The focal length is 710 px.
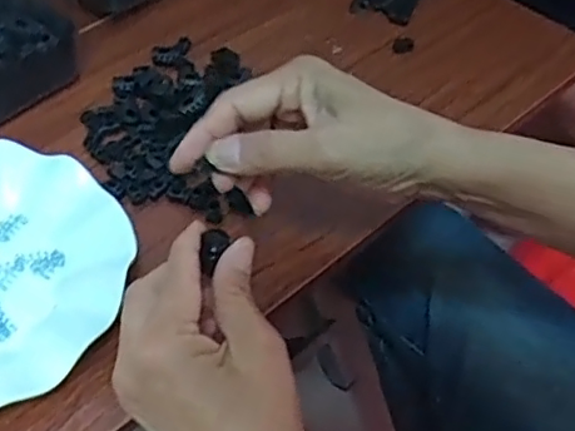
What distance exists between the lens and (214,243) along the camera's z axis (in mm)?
343

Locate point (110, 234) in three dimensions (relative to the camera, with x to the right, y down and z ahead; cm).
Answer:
(-10.3, 1.1, 40.3)

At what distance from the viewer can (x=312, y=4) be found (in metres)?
0.574

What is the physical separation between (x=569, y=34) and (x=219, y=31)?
267 millimetres

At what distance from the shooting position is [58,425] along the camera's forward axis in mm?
352

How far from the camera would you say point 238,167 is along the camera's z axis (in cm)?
35.8

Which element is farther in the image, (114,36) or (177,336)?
(114,36)

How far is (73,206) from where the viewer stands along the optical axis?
0.418 metres

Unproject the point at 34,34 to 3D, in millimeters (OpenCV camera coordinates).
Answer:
(-170, -122, 464)

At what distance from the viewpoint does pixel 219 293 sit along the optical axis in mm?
327

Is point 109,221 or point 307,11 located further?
point 307,11

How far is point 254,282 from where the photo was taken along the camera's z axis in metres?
0.413

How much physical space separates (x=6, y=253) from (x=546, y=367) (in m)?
0.391

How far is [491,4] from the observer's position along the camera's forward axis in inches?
22.66

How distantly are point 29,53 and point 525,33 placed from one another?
0.371 metres

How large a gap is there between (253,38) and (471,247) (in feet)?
0.803

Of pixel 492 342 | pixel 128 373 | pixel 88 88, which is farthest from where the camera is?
pixel 492 342

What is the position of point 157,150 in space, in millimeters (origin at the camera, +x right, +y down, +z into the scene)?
(-86, -43, 461)

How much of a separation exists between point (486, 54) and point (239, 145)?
0.867ft

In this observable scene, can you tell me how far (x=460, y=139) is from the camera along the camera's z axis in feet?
1.191

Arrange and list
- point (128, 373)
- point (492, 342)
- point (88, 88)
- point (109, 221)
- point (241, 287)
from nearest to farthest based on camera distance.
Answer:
point (128, 373) → point (241, 287) → point (109, 221) → point (88, 88) → point (492, 342)

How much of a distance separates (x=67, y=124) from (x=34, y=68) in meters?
0.043

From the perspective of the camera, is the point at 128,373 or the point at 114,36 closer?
the point at 128,373
